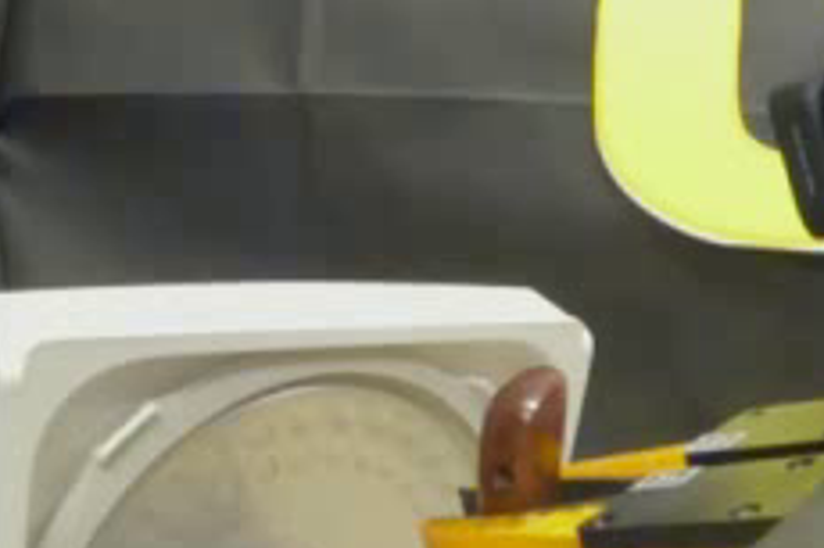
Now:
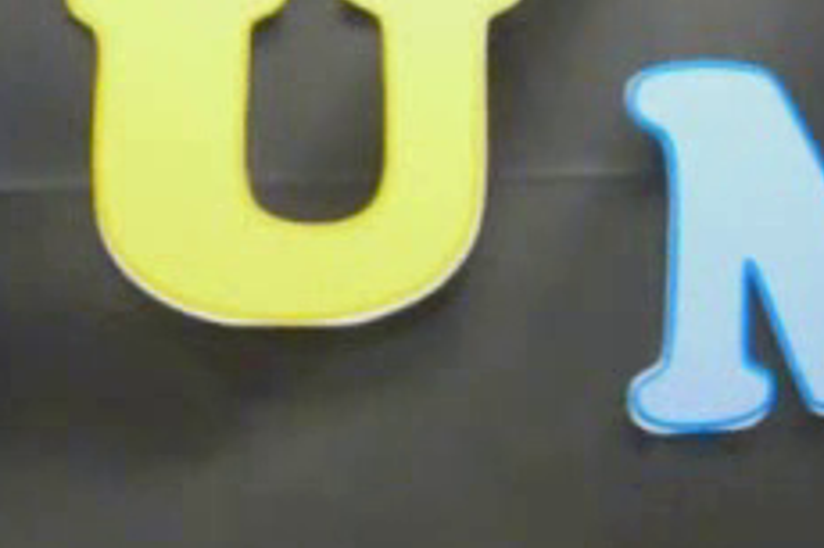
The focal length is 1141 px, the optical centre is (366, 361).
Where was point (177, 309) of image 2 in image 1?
[669, 225]
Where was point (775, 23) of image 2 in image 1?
out of view
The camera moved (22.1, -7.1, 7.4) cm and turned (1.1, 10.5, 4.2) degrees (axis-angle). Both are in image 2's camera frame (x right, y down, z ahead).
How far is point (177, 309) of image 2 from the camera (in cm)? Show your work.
In image 1: (669, 225)
Lens distortion: too large to triangulate
Depth by eye ~ 88.8 cm
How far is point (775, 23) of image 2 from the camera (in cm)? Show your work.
In image 1: out of view, so can't triangulate
Depth by eye ~ 87.3 cm
